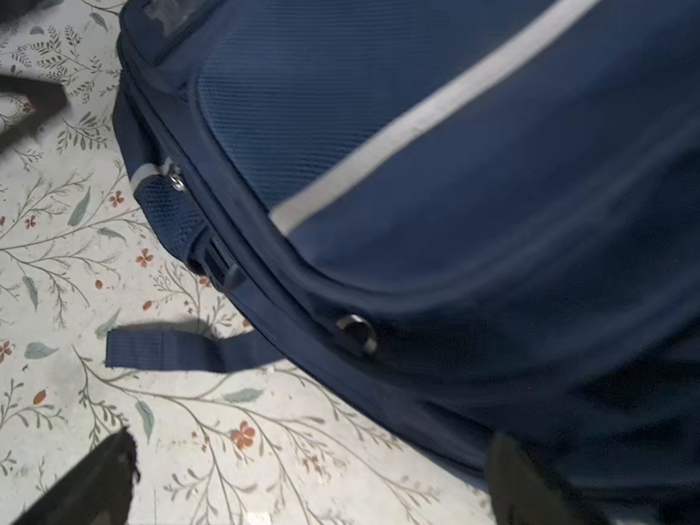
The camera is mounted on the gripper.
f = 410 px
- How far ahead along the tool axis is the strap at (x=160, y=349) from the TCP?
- 14.7 cm from the fingertips.
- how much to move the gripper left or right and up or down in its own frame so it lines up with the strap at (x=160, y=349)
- It's 10.0 cm to the left and 10.4 cm down.
